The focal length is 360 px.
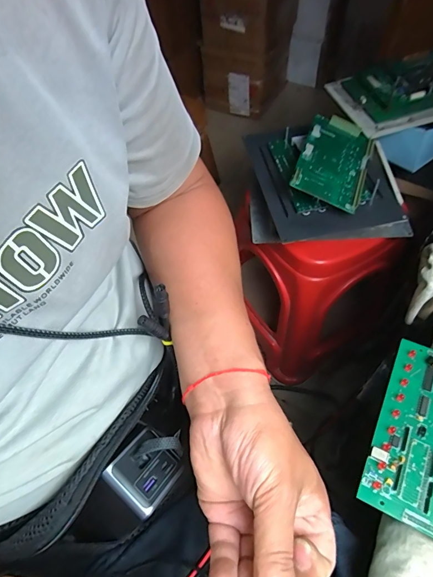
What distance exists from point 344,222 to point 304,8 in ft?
3.916

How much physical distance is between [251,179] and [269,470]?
0.604m

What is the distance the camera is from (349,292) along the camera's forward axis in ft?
3.267

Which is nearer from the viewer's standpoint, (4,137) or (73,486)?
(4,137)

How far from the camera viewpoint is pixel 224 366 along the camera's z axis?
10.29 inches

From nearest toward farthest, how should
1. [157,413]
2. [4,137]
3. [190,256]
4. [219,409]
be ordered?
[4,137]
[219,409]
[190,256]
[157,413]

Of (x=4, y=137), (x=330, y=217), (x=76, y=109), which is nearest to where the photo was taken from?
(x=4, y=137)

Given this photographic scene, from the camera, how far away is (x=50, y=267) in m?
0.212

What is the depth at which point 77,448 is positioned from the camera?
0.892 ft

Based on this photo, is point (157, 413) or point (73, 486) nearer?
point (73, 486)

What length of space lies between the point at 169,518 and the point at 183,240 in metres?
0.257

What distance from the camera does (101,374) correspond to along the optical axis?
0.890 feet

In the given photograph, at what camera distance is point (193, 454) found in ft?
0.814

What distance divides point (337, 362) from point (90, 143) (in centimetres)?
104.4

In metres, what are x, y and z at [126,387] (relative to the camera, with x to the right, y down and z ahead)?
(-0.072, 0.080, 0.295)

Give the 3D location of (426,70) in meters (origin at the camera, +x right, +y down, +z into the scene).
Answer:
(0.414, -0.430, 0.710)

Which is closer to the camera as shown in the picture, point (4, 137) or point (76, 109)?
point (4, 137)

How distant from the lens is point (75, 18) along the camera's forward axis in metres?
0.175

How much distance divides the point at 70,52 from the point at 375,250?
61.2cm

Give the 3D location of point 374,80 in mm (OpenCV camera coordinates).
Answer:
(319, -418, 728)

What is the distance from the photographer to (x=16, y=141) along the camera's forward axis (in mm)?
171

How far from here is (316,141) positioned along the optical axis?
0.637 metres

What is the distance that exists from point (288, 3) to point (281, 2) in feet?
0.102
